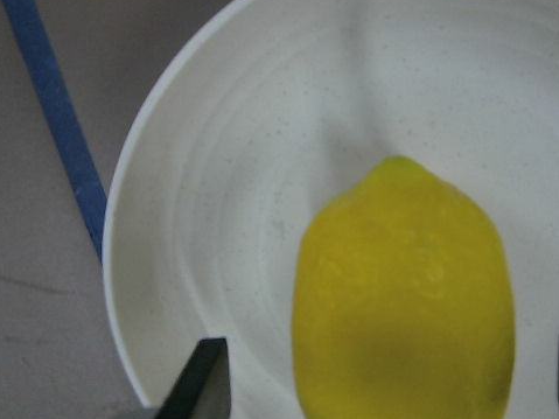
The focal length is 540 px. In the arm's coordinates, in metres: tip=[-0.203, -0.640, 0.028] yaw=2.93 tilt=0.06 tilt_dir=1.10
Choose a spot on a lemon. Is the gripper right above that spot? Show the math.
Lemon: pixel (403, 320)
Where the gripper would land: (390, 347)
Error right in the picture: about 0.001 m
Error up in the picture: about 0.027 m
Picture right, in the arm's axes = (cos(yaw), sin(yaw)) = (cos(2.93), sin(2.93)) = (-0.978, 0.210)
Picture up, in the arm's axes = (-sin(yaw), cos(yaw)) = (-0.210, -0.978)
Move = error right * picture right + error up * picture up = 0.001 * (-0.978, 0.210) + 0.027 * (-0.210, -0.978) = (-0.007, -0.026) m
New position = tip + move = (-0.203, -0.640) + (-0.007, -0.026) = (-0.210, -0.666) m
Distance to move = sqrt((-0.007)^2 + (-0.026)^2) = 0.027 m
Lined up (within 0.02 m)? 0.027 >= 0.02, so no
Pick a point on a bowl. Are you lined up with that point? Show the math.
Bowl: pixel (512, 58)
Where the gripper would land: (390, 347)
Error right in the picture: about 0.038 m
Error up in the picture: about 0.083 m
Picture right, in the arm's axes = (cos(yaw), sin(yaw)) = (cos(2.93), sin(2.93)) = (-0.978, 0.210)
Picture up, in the arm's axes = (-sin(yaw), cos(yaw)) = (-0.210, -0.978)
Move = error right * picture right + error up * picture up = 0.038 * (-0.978, 0.210) + 0.083 * (-0.210, -0.978) = (-0.055, -0.073) m
New position = tip + move = (-0.203, -0.640) + (-0.055, -0.073) = (-0.258, -0.713) m
Distance to move = sqrt((-0.055)^2 + (-0.073)^2) = 0.091 m
Lined up (within 0.02 m)? 0.091 >= 0.02, so no
